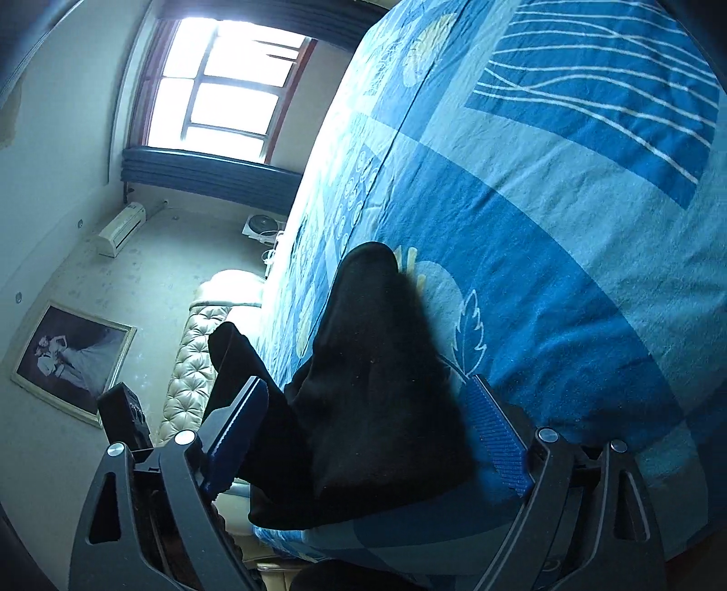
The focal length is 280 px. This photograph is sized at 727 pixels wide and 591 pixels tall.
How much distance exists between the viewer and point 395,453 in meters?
0.106

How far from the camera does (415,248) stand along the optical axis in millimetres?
179

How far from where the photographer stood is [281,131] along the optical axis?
2388 millimetres

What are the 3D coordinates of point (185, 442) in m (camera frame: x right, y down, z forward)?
(-0.055, 0.041, 0.063)

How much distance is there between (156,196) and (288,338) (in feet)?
10.341

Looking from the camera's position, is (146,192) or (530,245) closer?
(530,245)

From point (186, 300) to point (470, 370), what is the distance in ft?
7.737

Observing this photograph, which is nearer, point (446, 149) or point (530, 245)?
point (530, 245)

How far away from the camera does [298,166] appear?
105.15 inches

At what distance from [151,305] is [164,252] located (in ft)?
2.286

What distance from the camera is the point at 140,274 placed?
1859mm

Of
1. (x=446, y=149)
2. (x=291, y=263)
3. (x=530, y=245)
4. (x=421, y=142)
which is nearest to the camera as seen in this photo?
(x=530, y=245)

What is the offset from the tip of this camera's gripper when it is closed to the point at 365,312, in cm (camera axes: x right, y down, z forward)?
(-0.2, -3.3, 2.7)

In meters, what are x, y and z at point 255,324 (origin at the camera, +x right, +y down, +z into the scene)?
(-0.719, 0.117, 1.683)

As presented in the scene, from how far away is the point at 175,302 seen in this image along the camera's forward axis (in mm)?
1867

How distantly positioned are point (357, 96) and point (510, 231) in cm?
61.9

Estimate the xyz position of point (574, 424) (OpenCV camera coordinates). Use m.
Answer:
(0.064, 0.037, 0.063)

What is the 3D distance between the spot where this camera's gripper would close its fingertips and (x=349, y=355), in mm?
42

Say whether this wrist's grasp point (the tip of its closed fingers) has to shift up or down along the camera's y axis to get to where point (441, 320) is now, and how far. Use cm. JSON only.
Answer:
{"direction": "up", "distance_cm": 2.9}

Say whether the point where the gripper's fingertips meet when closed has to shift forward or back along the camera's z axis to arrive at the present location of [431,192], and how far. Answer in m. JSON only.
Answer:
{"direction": "forward", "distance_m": 0.040}

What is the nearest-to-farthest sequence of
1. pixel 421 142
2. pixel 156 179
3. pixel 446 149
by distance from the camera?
pixel 446 149, pixel 421 142, pixel 156 179

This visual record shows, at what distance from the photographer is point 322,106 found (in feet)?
7.427

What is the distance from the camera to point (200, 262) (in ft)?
7.355

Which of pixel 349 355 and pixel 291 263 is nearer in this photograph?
pixel 349 355

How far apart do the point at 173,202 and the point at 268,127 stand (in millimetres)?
1376

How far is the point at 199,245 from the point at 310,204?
2.247 m

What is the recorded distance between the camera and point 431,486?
0.100 meters
